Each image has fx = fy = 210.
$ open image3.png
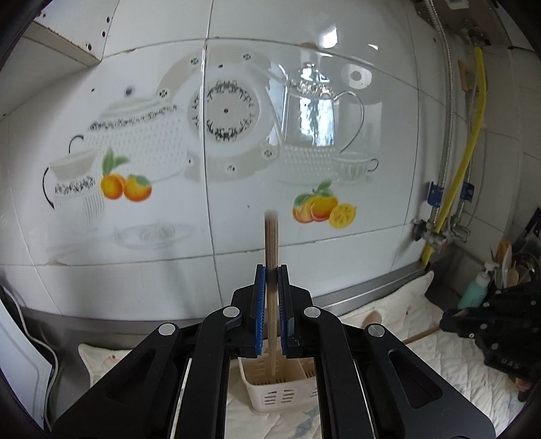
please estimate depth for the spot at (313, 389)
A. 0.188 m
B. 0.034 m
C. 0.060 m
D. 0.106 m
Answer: A
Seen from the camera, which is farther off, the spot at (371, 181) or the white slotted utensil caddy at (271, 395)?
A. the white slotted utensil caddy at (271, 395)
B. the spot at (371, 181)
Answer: B
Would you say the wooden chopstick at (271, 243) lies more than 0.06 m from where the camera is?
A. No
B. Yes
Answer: B
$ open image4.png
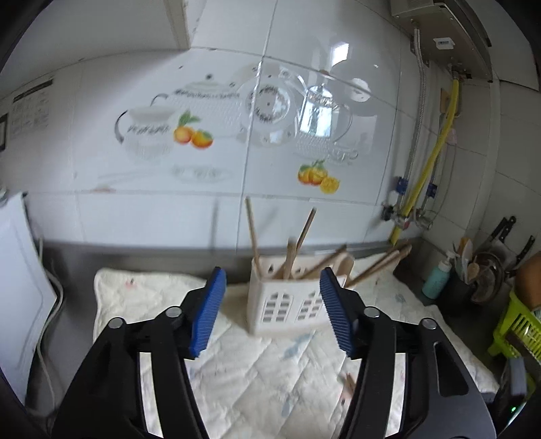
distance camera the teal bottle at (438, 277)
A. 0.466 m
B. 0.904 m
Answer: A
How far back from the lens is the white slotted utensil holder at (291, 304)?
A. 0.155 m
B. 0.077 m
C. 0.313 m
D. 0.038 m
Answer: C
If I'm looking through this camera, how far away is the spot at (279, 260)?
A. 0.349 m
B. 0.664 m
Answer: A
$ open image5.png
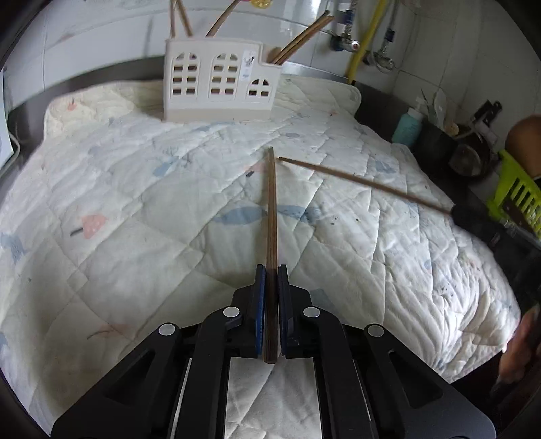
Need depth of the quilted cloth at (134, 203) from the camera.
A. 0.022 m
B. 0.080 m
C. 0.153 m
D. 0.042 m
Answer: C
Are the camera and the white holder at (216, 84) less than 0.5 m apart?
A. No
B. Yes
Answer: B
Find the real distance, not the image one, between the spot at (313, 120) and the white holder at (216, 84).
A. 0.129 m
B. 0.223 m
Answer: B
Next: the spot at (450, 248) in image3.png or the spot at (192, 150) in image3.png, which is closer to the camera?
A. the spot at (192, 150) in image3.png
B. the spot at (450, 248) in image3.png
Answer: A
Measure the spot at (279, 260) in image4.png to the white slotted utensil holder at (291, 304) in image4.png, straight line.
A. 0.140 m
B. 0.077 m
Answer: B
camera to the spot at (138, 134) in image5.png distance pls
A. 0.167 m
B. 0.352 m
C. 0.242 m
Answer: C
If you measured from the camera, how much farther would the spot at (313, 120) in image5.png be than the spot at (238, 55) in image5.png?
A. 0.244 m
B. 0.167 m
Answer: B
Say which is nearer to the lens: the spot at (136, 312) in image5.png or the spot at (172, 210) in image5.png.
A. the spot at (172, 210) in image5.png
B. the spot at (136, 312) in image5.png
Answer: B
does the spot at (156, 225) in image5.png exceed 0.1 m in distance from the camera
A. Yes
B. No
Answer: A
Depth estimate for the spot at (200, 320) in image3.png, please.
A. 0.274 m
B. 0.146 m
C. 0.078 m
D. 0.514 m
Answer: A
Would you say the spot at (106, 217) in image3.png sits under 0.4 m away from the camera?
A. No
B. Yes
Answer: B
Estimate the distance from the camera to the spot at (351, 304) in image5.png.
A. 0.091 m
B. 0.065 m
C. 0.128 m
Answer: C
